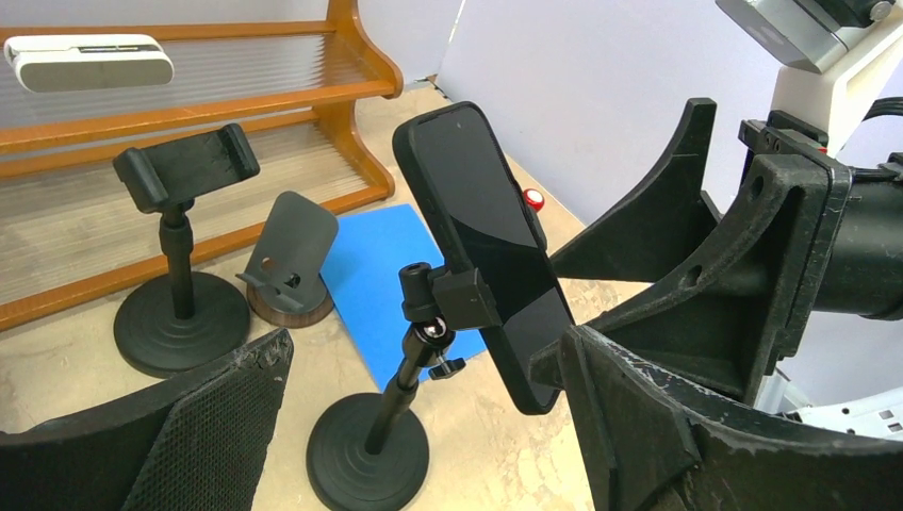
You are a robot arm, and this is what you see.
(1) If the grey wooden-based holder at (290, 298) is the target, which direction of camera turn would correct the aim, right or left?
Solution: left
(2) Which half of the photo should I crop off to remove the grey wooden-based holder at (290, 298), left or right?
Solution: left
